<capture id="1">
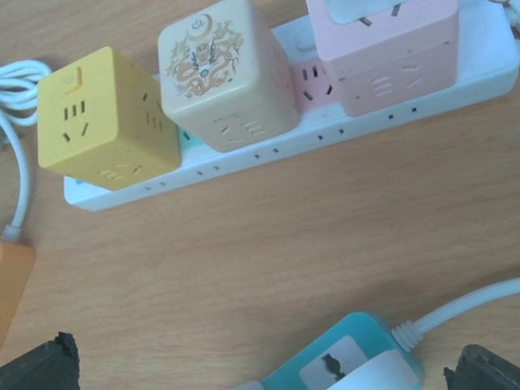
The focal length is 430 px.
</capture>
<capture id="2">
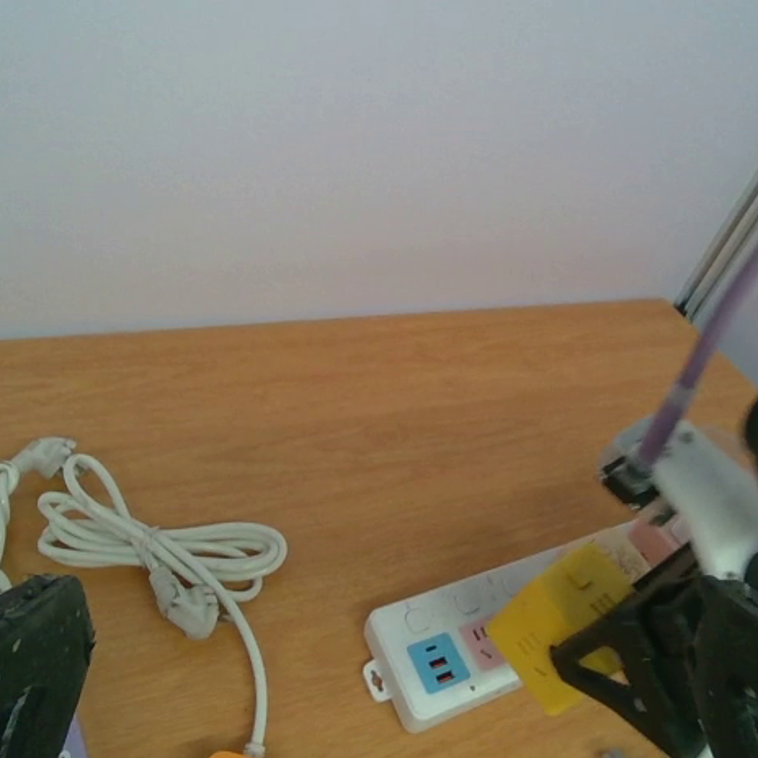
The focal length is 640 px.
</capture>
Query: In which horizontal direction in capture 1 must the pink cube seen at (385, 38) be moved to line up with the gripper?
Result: Left
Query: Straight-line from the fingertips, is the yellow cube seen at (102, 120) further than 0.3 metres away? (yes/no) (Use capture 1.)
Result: No
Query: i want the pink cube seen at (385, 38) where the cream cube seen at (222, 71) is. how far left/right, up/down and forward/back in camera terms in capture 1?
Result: 0.070 metres to the left, then 0.005 metres down, then 0.028 metres forward
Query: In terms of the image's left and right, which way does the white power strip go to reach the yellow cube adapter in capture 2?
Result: Right
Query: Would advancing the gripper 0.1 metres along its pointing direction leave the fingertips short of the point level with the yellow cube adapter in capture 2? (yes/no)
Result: Yes
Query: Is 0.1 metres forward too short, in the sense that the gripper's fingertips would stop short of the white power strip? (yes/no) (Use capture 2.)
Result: Yes
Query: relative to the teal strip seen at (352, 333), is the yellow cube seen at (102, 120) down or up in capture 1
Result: Up
